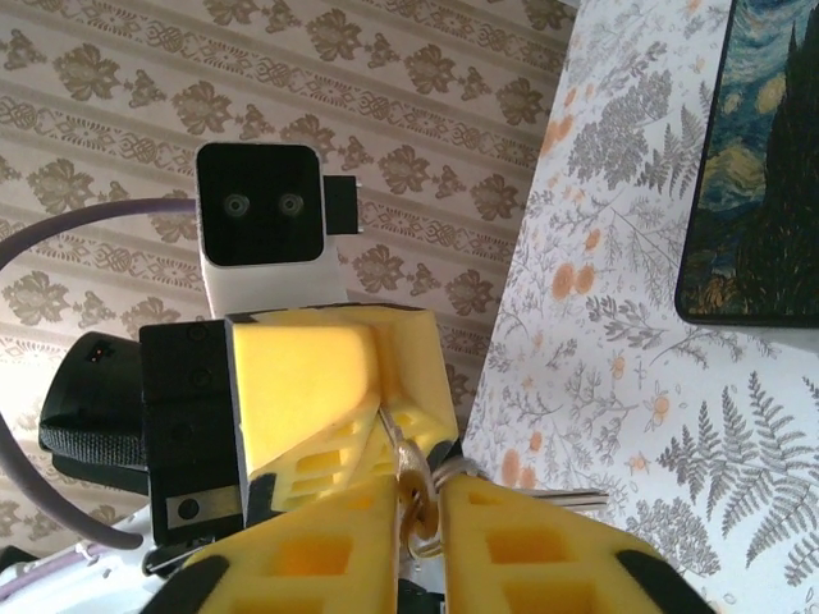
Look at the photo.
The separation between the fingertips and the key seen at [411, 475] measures 7 mm.
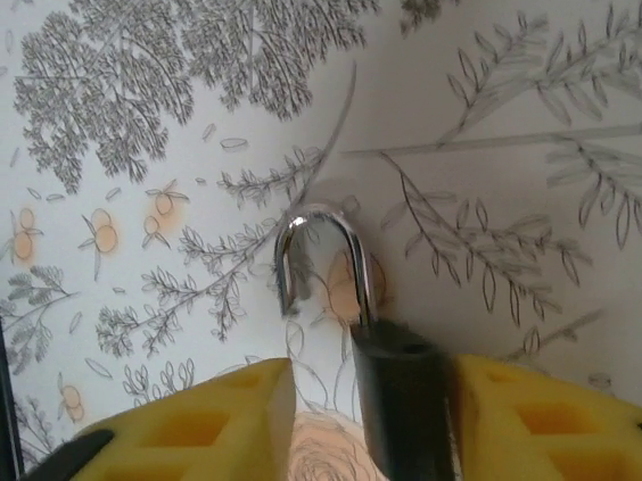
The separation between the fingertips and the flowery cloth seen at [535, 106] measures 66 mm.
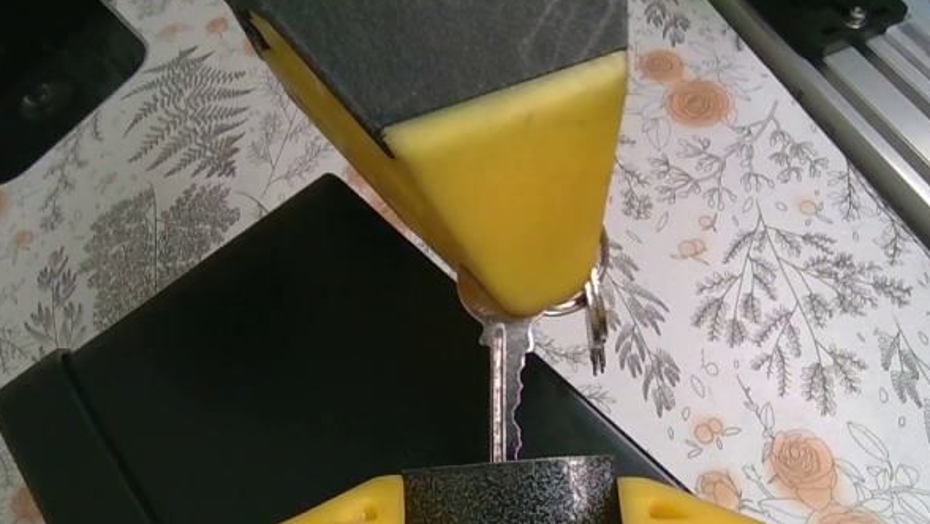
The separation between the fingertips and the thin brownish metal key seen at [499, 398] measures 17 mm.
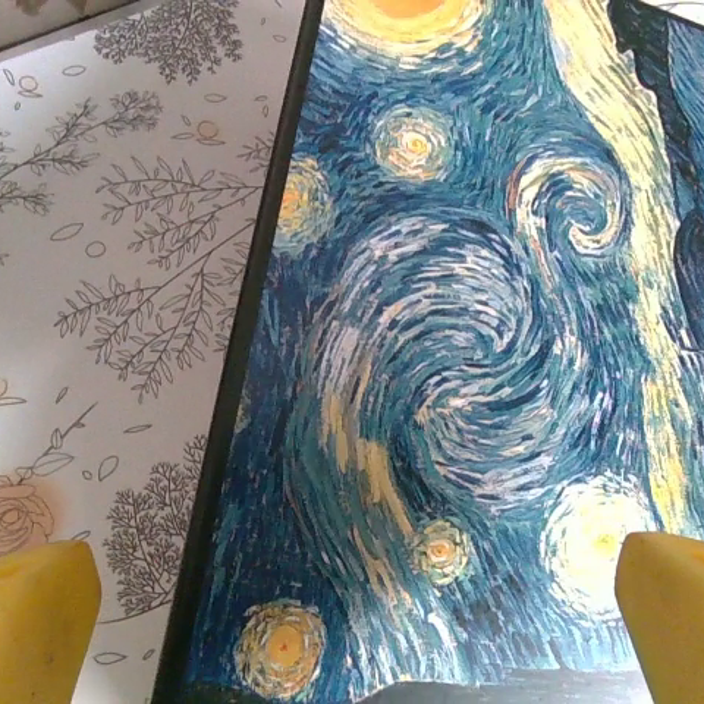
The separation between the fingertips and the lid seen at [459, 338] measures 56 mm.
